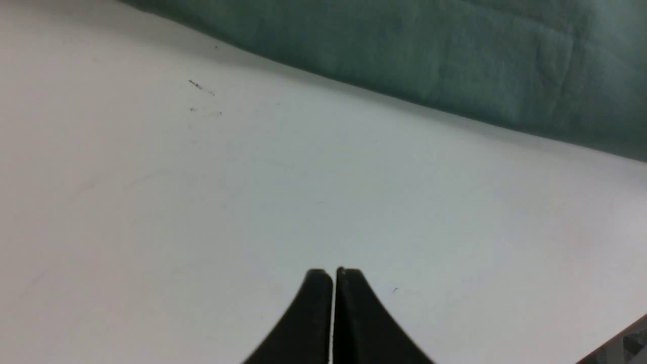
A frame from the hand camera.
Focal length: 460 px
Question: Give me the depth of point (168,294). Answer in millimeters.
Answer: 253 millimeters

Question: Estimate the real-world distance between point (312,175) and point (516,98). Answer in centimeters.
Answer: 14 centimeters

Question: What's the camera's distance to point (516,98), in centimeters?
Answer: 29 centimeters

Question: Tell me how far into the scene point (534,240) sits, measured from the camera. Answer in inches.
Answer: 13 inches

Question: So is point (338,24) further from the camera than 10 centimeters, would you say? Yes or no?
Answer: yes

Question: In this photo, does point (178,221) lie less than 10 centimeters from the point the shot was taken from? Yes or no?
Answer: no

